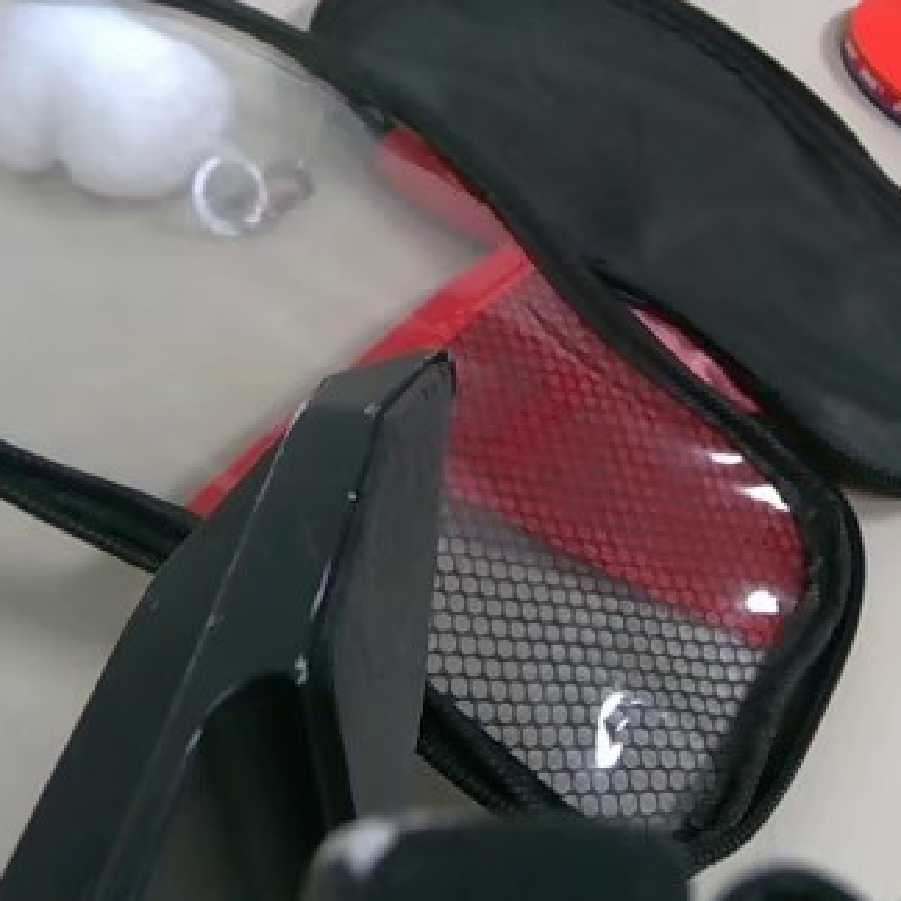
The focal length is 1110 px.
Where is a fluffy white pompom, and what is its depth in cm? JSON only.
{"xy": [90, 93], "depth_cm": 28.0}
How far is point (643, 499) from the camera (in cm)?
24.7
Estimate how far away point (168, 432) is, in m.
0.234
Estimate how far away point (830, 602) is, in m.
0.233
